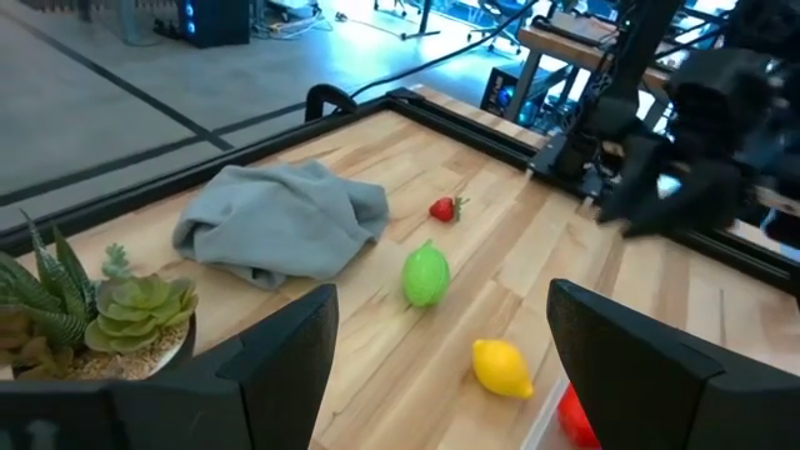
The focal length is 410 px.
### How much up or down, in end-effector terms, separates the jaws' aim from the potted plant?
down: 9.5 cm

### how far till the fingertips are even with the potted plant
around 12.5 cm

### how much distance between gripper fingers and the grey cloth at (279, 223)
around 33.1 cm

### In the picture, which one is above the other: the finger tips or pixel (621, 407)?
the finger tips

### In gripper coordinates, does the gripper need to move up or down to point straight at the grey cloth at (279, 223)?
down

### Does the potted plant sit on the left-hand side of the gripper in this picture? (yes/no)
yes

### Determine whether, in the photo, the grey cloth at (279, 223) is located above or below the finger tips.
above

